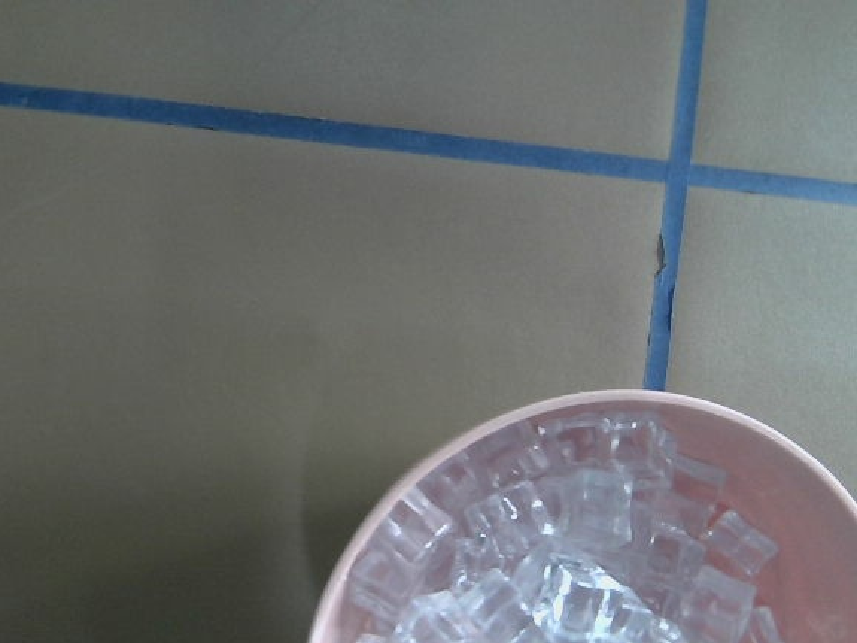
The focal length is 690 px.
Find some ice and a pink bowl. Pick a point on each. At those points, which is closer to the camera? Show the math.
Ice: at (745, 548), depth ≈ 27.3 cm
Pink bowl: at (786, 493), depth ≈ 24.7 cm
Compare the depths: 24.7 < 27.3
Closer: pink bowl
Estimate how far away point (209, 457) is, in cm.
30.6
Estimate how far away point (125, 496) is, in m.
0.304
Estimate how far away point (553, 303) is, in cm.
31.5
